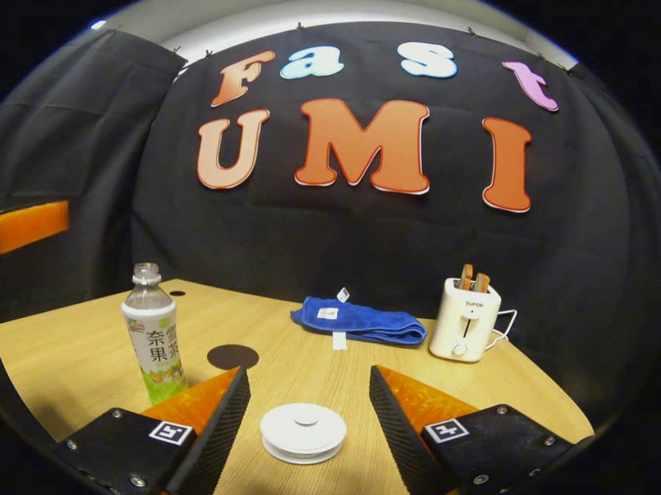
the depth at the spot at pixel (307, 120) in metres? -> 0.646 m
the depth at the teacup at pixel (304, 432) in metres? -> 0.164 m
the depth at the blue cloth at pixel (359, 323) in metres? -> 0.548 m
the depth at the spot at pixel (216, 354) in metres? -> 0.372 m
